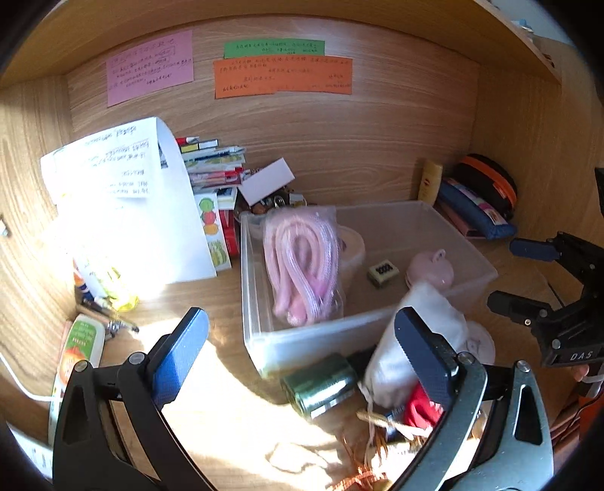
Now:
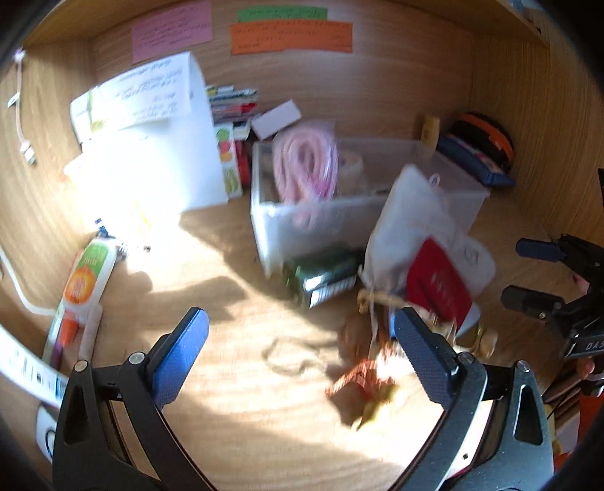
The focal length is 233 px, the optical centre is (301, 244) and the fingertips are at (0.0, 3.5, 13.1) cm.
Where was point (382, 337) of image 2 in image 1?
[378, 440]
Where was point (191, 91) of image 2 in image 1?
[166, 160]
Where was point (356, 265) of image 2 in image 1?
[356, 379]
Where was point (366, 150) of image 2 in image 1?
[366, 214]
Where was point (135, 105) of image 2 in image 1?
[104, 177]
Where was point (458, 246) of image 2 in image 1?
[459, 340]
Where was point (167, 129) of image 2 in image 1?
[143, 201]
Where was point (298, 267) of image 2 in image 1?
[297, 390]
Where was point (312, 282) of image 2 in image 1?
[311, 401]
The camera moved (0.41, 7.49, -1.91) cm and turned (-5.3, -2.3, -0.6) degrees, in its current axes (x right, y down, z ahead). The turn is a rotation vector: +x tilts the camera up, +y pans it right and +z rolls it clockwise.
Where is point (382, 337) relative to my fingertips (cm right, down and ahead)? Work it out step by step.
Same point in image 1: (378, 440)
Lens distortion: too large to triangulate
Estimated depth: about 15.7 cm
Right of the camera: about 6.1 cm
Down from the camera: about 6.9 cm
From the fingertips = (right, down, depth) - fingertips = (6.1, 6.9, 15.7) - (0.0, 3.5, 13.1) = (6.1, 3.4, 2.6) cm
Between the fingers? no
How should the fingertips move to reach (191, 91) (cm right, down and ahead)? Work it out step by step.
Same point in image 1: (166, 160)
Lens distortion: too large to triangulate
Estimated depth: about 20.1 cm
Right of the camera: about -12.5 cm
Down from the camera: about -17.4 cm
From the fingertips = (right, down, depth) - fingertips = (-12.5, -17.4, 20.1) - (0.0, 3.5, 13.1) = (-12.5, -20.9, 7.0) cm
Between the fingers? no
